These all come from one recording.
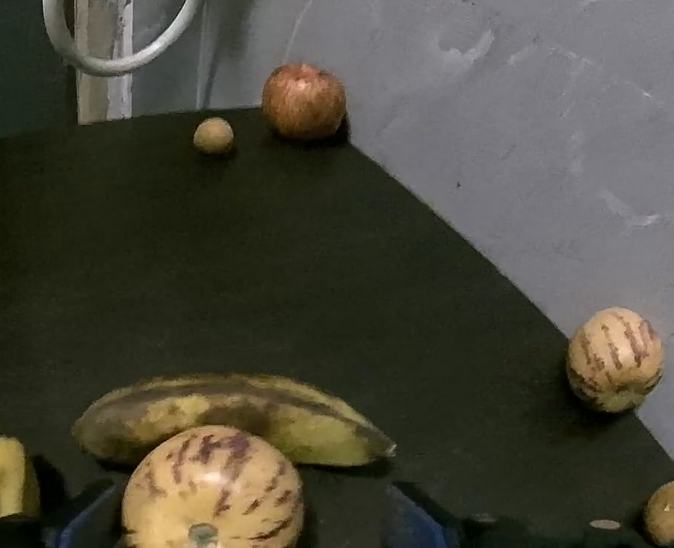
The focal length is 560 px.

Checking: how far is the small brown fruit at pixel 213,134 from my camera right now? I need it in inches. About 14.7 inches.
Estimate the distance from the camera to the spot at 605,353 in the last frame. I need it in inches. About 9.4 inches.
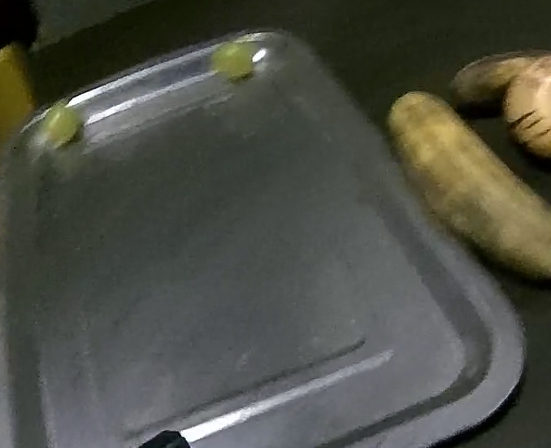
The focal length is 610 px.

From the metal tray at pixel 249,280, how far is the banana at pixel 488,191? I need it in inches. About 4.4 inches.
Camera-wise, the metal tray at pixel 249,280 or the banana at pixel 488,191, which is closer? The banana.
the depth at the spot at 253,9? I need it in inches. About 18.7 inches.
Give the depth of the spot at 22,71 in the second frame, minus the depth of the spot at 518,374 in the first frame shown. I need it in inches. 51.1 inches.
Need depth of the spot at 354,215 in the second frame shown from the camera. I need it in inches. About 11.3 inches.
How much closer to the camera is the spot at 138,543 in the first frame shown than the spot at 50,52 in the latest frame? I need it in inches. 14.3 inches.
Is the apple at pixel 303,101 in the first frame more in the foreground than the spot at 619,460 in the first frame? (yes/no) No.
